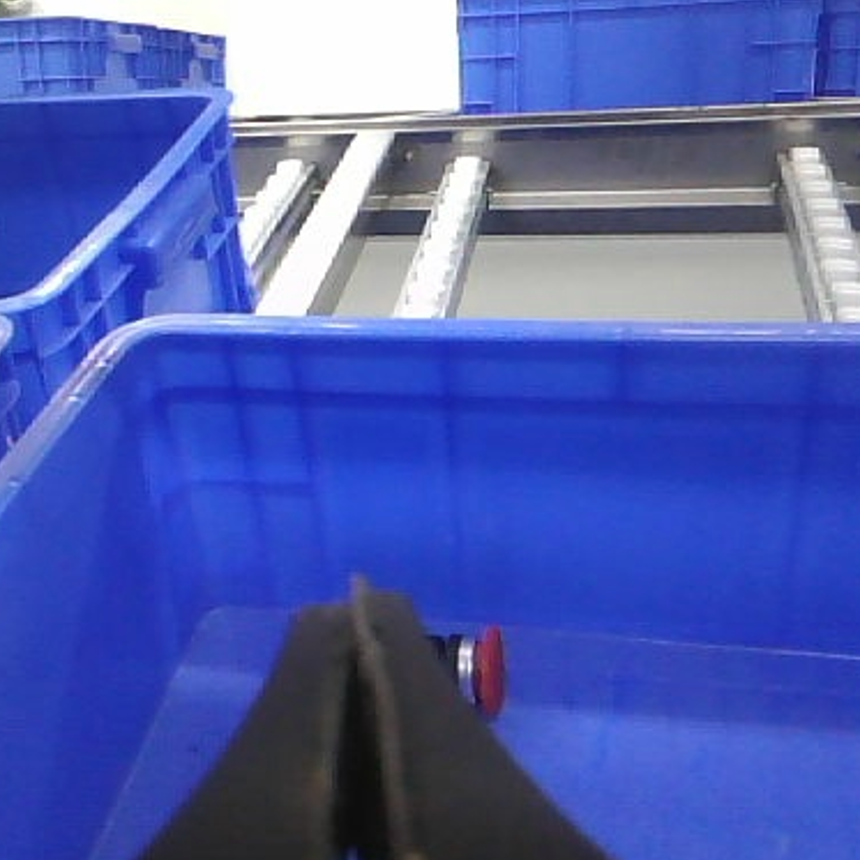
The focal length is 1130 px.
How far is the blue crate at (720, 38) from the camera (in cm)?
132.5
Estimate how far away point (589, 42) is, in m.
1.403
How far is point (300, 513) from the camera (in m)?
0.520
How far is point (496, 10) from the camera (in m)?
1.415
